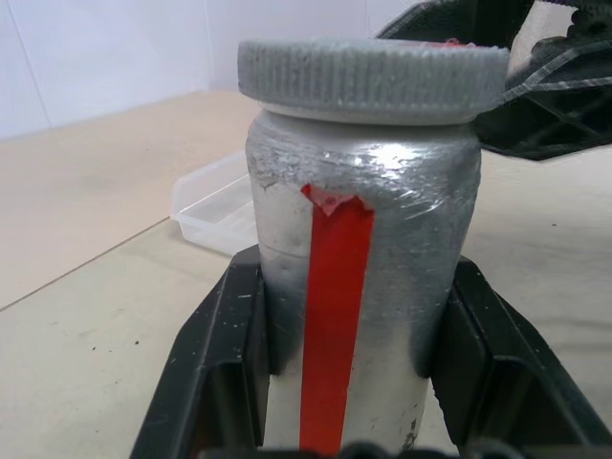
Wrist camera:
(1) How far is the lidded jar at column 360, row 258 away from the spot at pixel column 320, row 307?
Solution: Straight line: 1.1 centimetres.
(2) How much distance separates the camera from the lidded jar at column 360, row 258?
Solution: About 6.1 centimetres from the camera.
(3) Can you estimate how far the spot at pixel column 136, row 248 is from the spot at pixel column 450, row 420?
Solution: Around 26.9 centimetres, point to point.
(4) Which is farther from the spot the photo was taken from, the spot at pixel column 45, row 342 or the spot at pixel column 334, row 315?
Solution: The spot at pixel column 45, row 342 is more distant.
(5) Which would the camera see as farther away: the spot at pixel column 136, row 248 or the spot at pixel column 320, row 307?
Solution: That would be the spot at pixel column 136, row 248.
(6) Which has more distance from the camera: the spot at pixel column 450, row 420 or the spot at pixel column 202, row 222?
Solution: The spot at pixel column 202, row 222 is further away.
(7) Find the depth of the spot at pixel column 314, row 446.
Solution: Approximately 8.0 centimetres.
